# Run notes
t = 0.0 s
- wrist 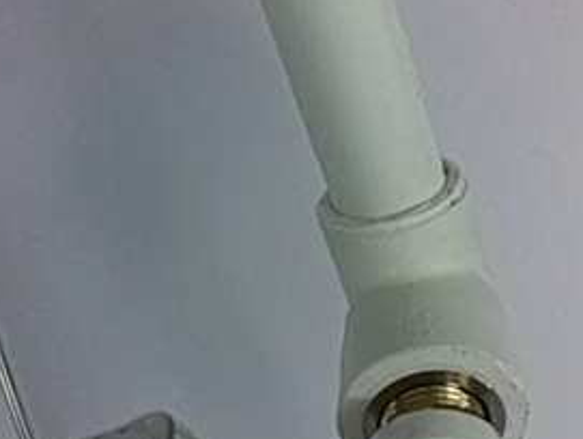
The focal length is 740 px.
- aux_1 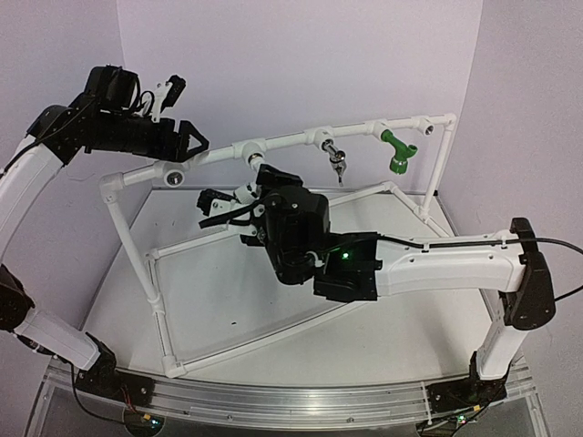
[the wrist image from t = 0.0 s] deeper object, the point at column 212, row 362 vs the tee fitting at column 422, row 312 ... The point at column 212, row 362.
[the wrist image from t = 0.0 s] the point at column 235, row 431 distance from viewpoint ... 65 cm.
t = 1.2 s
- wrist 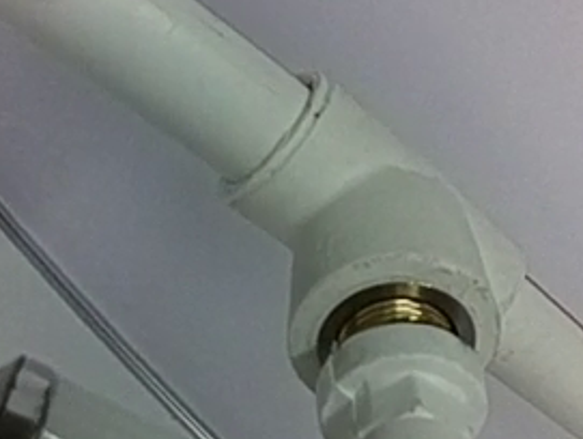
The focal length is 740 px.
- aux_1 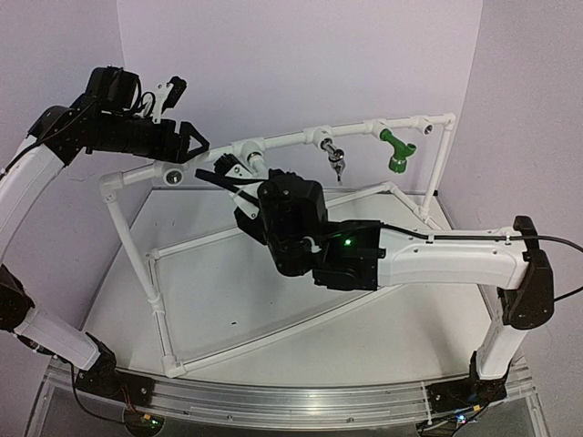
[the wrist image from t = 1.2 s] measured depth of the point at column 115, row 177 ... 69 cm.
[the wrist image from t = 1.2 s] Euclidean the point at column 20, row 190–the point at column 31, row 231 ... 4 cm.
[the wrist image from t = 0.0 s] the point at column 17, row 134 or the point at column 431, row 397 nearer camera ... The point at column 431, row 397.
